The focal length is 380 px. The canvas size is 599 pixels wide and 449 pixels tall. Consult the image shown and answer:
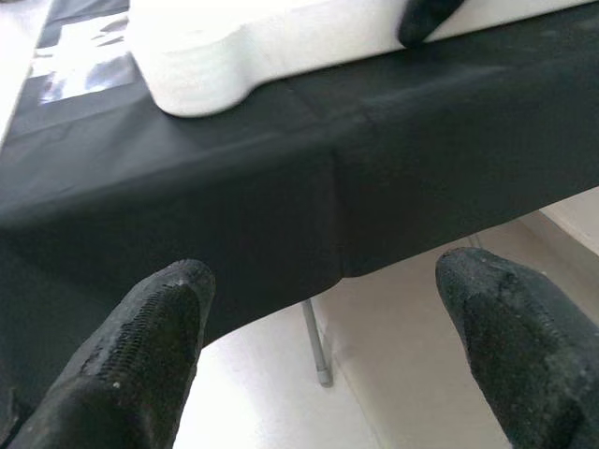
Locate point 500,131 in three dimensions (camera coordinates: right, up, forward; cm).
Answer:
(12.6, 5.9, 24.2)

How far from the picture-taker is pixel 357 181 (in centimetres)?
23.4

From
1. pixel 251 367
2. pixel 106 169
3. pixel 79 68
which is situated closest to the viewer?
pixel 106 169

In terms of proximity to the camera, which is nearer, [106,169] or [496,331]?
[496,331]

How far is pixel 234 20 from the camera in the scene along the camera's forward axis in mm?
214

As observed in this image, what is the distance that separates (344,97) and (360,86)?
0.015 meters

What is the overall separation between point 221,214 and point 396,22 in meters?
0.163

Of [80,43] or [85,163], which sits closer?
[85,163]

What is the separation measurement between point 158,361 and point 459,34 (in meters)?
0.278

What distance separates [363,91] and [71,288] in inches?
7.87

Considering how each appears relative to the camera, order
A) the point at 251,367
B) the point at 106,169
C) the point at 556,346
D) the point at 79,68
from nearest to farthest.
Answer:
the point at 556,346 < the point at 106,169 < the point at 79,68 < the point at 251,367

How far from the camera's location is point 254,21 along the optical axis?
0.717ft

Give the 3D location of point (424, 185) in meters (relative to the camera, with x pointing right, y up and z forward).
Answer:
(0.080, 0.025, 0.251)

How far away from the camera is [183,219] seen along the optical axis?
20.7cm

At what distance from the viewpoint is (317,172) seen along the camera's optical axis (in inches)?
8.64

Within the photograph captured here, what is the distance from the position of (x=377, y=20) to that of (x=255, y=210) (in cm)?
14.2

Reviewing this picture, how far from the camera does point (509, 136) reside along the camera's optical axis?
0.247 metres

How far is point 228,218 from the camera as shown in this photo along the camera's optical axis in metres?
0.217

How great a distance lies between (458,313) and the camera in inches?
3.55

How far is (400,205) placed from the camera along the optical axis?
0.256 m

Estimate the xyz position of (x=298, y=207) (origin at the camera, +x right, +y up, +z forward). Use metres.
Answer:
(-0.003, 0.010, 0.229)

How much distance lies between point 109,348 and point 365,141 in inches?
7.22
